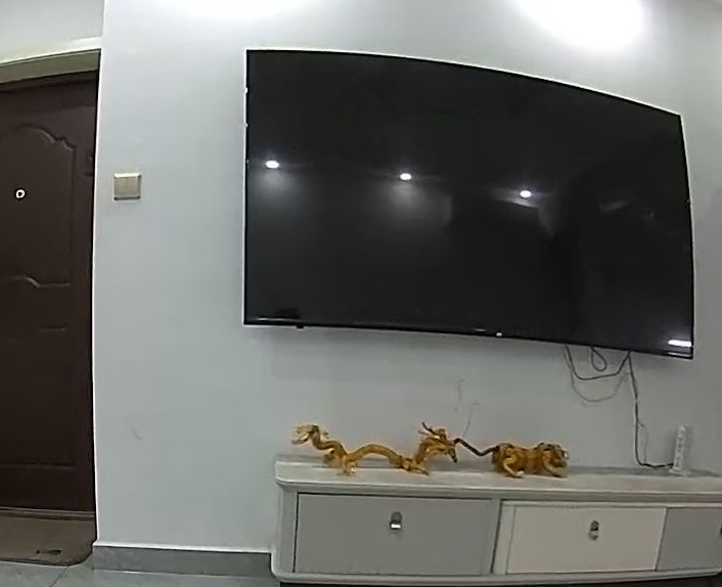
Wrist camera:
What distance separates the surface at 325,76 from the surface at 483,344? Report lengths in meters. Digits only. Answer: 0.97
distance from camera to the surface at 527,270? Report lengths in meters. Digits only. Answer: 1.98
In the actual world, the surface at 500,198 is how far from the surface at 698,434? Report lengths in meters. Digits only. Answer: 1.14
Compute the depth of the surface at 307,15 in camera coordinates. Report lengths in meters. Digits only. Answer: 2.02
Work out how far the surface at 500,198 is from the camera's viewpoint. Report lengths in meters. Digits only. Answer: 1.97
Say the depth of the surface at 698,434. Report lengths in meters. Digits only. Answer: 2.11
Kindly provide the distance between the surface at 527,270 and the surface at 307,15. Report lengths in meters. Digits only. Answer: 1.09
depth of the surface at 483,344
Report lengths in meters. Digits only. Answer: 2.00
